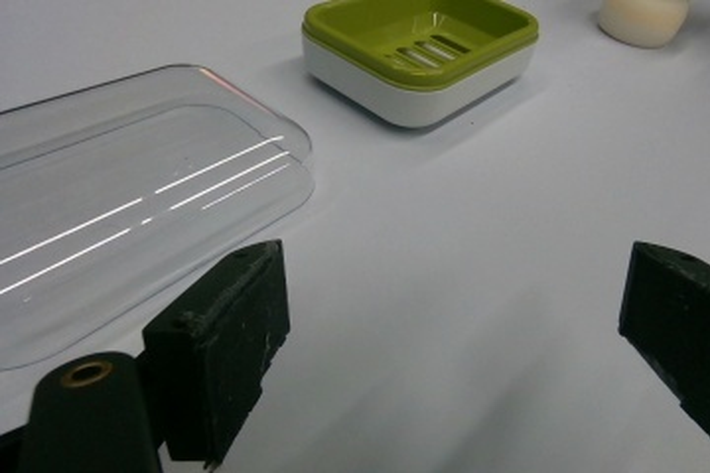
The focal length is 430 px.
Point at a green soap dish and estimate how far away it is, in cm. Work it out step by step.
Location: (419, 54)
Edge pixels: (306, 63), (527, 63)
Size in pixels = 527 - 306 = 221 px
True size ≈ 13.5 cm
Distance = focal length · true size / size in pixels = 430 · 13.5 / 221 = 26.3 cm
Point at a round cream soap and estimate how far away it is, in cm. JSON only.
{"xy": [643, 22], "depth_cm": 34.3}
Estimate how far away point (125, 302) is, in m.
0.15
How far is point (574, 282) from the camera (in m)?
0.18
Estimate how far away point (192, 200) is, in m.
0.18
